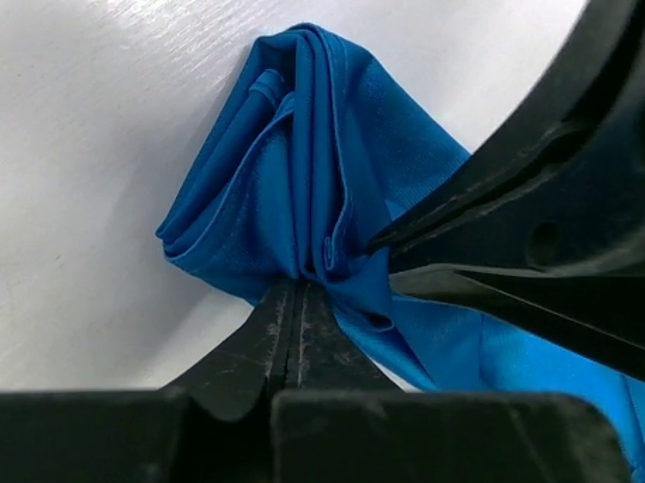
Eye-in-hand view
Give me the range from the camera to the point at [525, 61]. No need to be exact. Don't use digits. two hundred thirty millimetres
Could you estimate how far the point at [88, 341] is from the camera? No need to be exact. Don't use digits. one hundred fifty-five millimetres
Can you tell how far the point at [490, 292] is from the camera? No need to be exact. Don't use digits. one hundred thirty-four millimetres
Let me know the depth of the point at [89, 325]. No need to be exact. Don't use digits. one hundred fifty-five millimetres
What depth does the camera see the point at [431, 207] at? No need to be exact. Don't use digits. one hundred twenty-five millimetres
